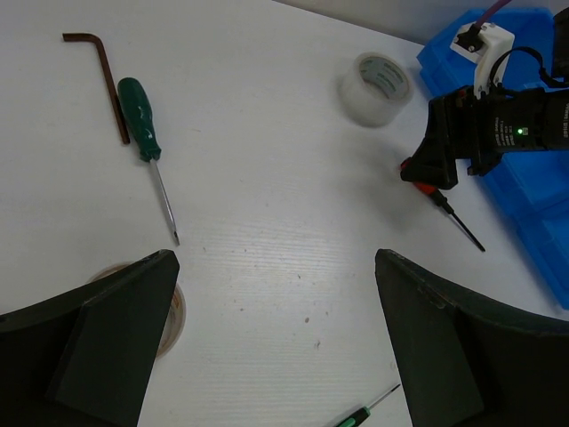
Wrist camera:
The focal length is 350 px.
What distance is the dark hex key @ column 109, row 82 from the camera at? Give it in centimeters.
Maybe 39.6 cm.
Roughly how far is point column 299, row 68 from the dark hex key @ column 109, row 82 in the actual scene? Give it in centimeters.
It's about 25.2 cm.
Depth estimate for point column 123, row 106, please. Give it in centimeters.
37.4 cm from the camera.
Could you work out the distance between point column 343, row 241 and the green-handled screwdriver @ column 140, row 118? Give it in centimeters.
Somewhere around 26.5 cm.
Verify: point column 342, row 149 has smaller depth from the camera than the green-handled screwdriver @ column 140, row 118. (Y/N)
N
